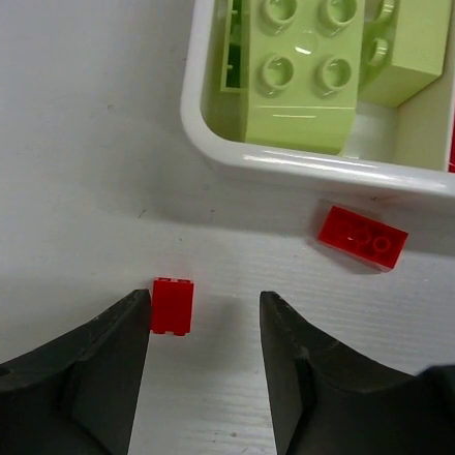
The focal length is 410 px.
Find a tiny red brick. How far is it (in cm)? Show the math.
Position in the image: (172, 294)
Edge pixels: (169, 332), (174, 278)
Span in pixels = √((174 − 169)² + (332 − 278)²) = 54 px
True span ≈ 2.1 cm
Depth = focal length × true span / span in pixels = 410 × 2.1 / 54 = 15.9 cm
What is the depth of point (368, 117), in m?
0.172
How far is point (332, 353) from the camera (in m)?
0.087
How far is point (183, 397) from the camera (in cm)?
17.0
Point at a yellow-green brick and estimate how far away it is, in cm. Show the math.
Position in the image: (300, 43)
Edge pixels: (242, 75), (358, 76)
Span in pixels = √((358 − 242)² + (76 − 75)²) = 116 px
True span ≈ 3.2 cm
Depth = focal length × true span / span in pixels = 410 × 3.2 / 116 = 11.3 cm
